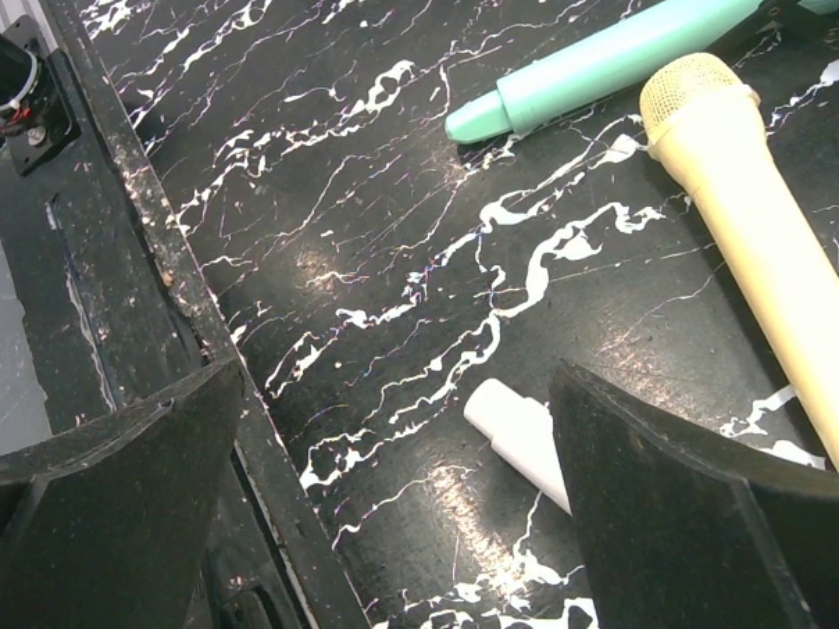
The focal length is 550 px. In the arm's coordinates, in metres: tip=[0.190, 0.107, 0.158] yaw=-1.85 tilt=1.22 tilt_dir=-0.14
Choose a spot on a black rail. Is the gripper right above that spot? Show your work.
Black rail: pixel (104, 310)
Going straight down, the gripper lands at: (482, 423)
Error right in the image: about -0.285 m
Error up in the image: about 0.095 m
Image right, in the arm's axes = (cos(yaw), sin(yaw)) = (cos(-1.85), sin(-1.85)) = (-0.276, -0.961)
Image up, in the arm's axes = (-sin(yaw), cos(yaw)) = (0.961, -0.276)
Move = error right * image right + error up * image up = -0.285 * (-0.276, -0.961) + 0.095 * (0.961, -0.276) = (0.170, 0.248) m
Goal = tip + move = (0.190, 0.107) + (0.170, 0.248) = (0.360, 0.355) m
Distance to move = sqrt(0.170^2 + 0.248^2) = 0.301 m
Lined up (within 0.02 m)? 0.301 >= 0.02, so no
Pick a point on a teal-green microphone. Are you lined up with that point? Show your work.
Teal-green microphone: pixel (620, 57)
Going straight down, the gripper lands at: (482, 423)
Error right in the image: about 0.083 m
Error up in the image: about 0.182 m
Image right, in the arm's axes = (cos(yaw), sin(yaw)) = (cos(-1.85), sin(-1.85)) = (-0.276, -0.961)
Image up, in the arm's axes = (-sin(yaw), cos(yaw)) = (0.961, -0.276)
Move = error right * image right + error up * image up = 0.083 * (-0.276, -0.961) + 0.182 * (0.961, -0.276) = (0.152, -0.130) m
Goal = tip + move = (0.190, 0.107) + (0.152, -0.130) = (0.342, -0.023) m
Distance to move = sqrt(0.152^2 + (-0.130)^2) = 0.200 m
Lined up (within 0.02 m)? 0.200 >= 0.02, so no
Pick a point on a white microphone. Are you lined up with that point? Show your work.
White microphone: pixel (516, 428)
Going straight down, the gripper lands at: (482, 423)
Error right in the image: about 0.015 m
Error up in the image: about -0.003 m
Image right, in the arm's axes = (cos(yaw), sin(yaw)) = (cos(-1.85), sin(-1.85)) = (-0.276, -0.961)
Image up, in the arm's axes = (-sin(yaw), cos(yaw)) = (0.961, -0.276)
Move = error right * image right + error up * image up = 0.015 * (-0.276, -0.961) + (-0.003) * (0.961, -0.276) = (-0.007, -0.014) m
Goal = tip + move = (0.190, 0.107) + (-0.007, -0.014) = (0.183, 0.093) m
Distance to move = sqrt((-0.007)^2 + (-0.014)^2) = 0.016 m
Lined up (within 0.02 m)? 0.016 < 0.02, so yes
